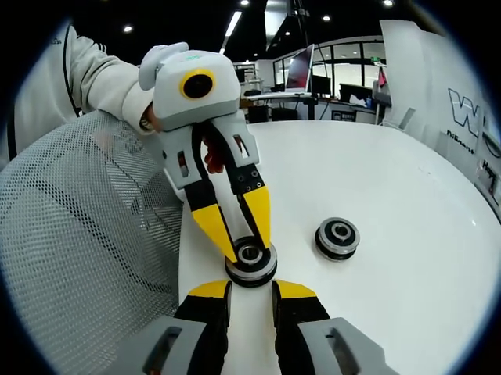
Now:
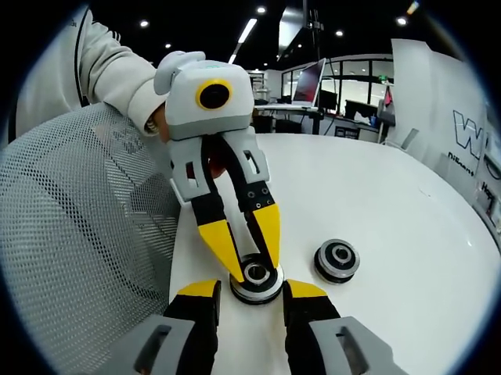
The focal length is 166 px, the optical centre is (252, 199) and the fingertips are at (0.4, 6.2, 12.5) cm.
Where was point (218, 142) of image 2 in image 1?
[207, 129]
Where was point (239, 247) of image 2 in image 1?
[232, 230]
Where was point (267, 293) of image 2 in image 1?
[260, 273]
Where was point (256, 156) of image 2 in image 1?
[245, 139]
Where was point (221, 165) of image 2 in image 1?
[212, 152]
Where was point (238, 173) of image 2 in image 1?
[228, 157]
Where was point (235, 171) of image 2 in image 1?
[226, 156]
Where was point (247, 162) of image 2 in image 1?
[237, 146]
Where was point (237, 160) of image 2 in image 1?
[227, 145]
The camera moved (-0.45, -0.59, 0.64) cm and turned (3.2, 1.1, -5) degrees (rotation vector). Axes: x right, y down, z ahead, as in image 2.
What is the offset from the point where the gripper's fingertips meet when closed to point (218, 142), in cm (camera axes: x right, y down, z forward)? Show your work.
In image 1: (207, 129)
Lens distortion: small
Without the rotation = (207, 129) rotated by (-3.2, -1.1, 5) degrees = (210, 136)
Disparity in x = 210 − 218 = -8 px, too small to triangulate
Depth ≈ 13.8 cm
Right of the camera ≈ -3.1 cm
Down from the camera ≈ -5.0 cm
From the fingertips = (right, down, depth) − fingertips = (-3.1, -5.0, 13.8) − (0.4, 6.2, 12.5) = (-3.5, -11.2, 1.3) cm
If I closed now, would that point be between the fingertips? no
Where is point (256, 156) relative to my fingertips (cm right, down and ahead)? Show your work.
In image 1: (245, 139)
Lens distortion: small
Without the rotation = (245, 139) rotated by (-3.2, -1.1, 5) degrees = (247, 149)
Disparity in x = 247 − 256 = -9 px, too small to triangulate
Depth ≈ 13.4 cm
Right of the camera = (x − centre x) × depth ÷ focal length = (256 − 252) × 13.4 ÷ 166 = 0.3 cm
Down from the camera = (y − centre y) × depth ÷ focal length = (156 − 199) × 13.4 ÷ 166 = -3.5 cm
From the fingertips = (right, down, depth) − fingertips = (0.3, -3.5, 13.4) − (0.4, 6.2, 12.5) = (-0.1, -9.7, 0.9) cm
If I closed now, would that point be between the fingertips? no
